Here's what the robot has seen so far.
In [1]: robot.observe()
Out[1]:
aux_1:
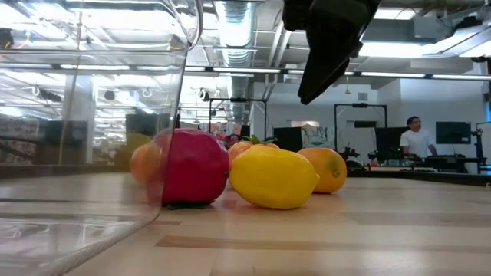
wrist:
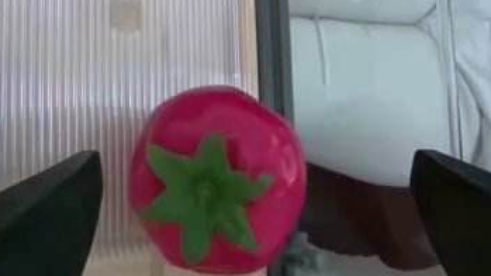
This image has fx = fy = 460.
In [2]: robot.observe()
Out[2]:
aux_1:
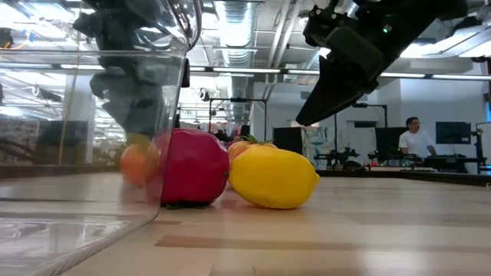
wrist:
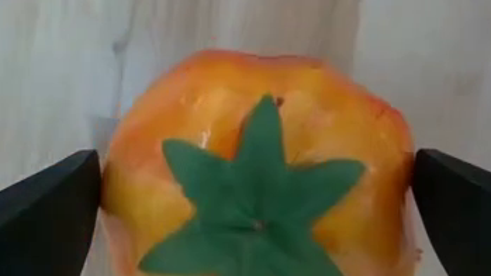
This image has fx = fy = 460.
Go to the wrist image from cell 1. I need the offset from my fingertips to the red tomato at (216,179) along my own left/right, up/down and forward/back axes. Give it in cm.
The gripper-frame move from the fingertips to the red tomato at (216,179) is 1.0 centimetres left, 1.7 centimetres down and 2.7 centimetres forward.
